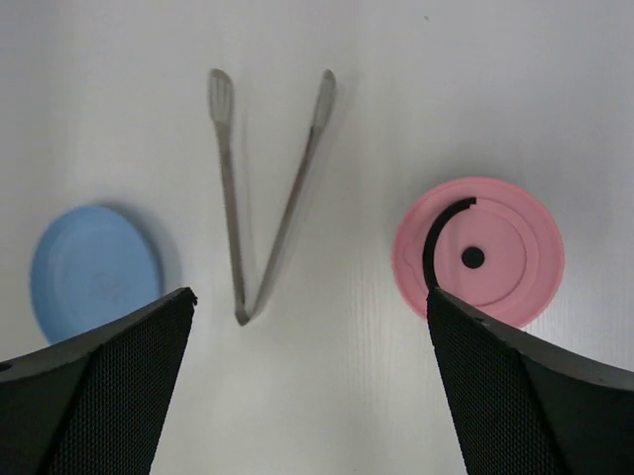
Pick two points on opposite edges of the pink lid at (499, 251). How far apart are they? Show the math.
True span: about 12.1 cm
Edge pixels: (395, 240), (563, 259)
Span in pixels = sqrt((563 - 395)^2 + (259 - 240)^2) = 169 px
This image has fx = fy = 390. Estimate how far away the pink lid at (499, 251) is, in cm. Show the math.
Distance = focal length * true span / span in pixels = 390 * 12.1 / 169 = 27.9 cm
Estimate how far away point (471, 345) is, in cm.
10.9
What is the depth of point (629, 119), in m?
0.32
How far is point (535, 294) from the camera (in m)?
0.28
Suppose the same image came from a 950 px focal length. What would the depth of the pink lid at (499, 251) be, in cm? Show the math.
Distance = focal length * true span / span in pixels = 950 * 12.1 / 169 = 68.0 cm
